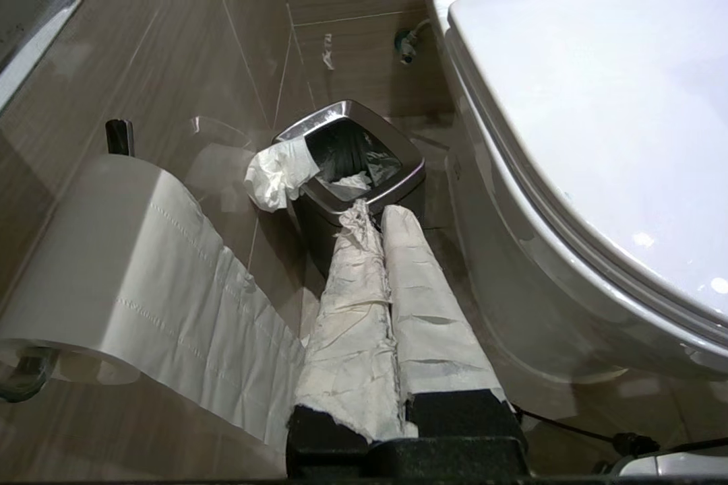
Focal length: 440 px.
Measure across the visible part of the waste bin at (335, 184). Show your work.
Actual span ~ 20.6 cm
Endpoints: (293, 209), (411, 142)
Span in the image = sqrt((411 - 293)**2 + (209 - 142)**2) = 136 px
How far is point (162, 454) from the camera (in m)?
0.376
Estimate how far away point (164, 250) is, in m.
0.225
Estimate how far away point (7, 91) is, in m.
0.121
